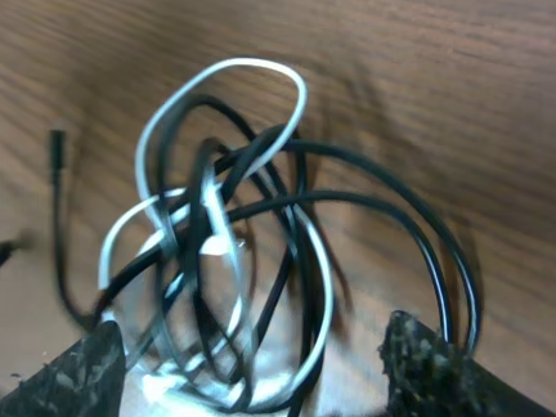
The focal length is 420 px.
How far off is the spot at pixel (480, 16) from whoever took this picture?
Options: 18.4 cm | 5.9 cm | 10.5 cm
18.4 cm
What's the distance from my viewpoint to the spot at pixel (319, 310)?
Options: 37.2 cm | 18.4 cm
18.4 cm
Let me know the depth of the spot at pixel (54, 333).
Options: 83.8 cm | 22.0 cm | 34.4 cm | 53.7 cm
22.0 cm
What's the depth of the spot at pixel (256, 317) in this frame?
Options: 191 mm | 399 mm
191 mm
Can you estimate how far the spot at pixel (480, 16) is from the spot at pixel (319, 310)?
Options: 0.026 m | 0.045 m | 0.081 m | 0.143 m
0.143 m
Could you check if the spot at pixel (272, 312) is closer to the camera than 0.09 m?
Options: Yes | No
No
